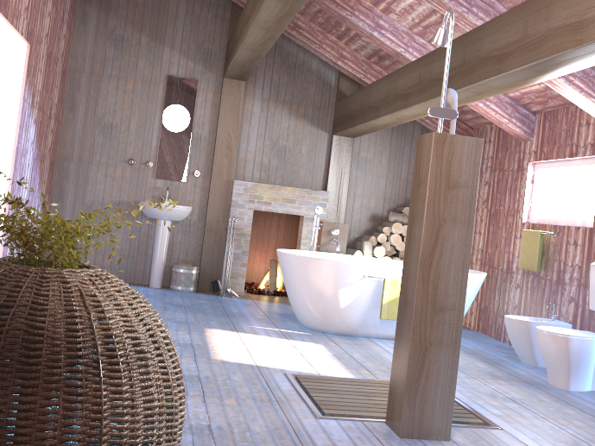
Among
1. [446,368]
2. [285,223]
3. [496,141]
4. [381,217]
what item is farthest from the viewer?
[285,223]

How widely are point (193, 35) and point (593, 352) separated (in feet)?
18.7

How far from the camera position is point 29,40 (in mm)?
6363

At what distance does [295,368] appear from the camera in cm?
504

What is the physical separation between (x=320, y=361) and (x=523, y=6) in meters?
2.70

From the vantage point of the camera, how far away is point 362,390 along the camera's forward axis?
15.0 ft

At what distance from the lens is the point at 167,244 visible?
28.4 feet

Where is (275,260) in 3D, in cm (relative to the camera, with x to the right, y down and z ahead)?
(-27, 45, 936)

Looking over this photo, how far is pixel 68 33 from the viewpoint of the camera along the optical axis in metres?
8.29

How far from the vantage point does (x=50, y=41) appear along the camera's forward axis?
7.30 m

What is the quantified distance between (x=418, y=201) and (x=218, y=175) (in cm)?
529

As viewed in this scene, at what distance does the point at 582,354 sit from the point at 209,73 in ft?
17.6

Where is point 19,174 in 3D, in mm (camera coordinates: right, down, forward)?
(-2394, -420, 6685)

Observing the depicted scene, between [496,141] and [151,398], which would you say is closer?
[151,398]

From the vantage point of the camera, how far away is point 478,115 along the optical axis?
8141mm

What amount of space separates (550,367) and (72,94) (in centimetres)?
591

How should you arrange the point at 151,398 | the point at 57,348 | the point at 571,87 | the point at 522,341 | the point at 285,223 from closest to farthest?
the point at 57,348 → the point at 151,398 → the point at 571,87 → the point at 522,341 → the point at 285,223

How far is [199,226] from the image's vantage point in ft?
29.2

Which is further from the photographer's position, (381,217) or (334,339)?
(381,217)

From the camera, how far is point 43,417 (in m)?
2.05

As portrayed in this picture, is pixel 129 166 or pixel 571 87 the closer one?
pixel 571 87

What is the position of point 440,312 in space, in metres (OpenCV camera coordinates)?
(0.69, 0.43, 3.70)

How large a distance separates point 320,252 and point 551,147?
239cm
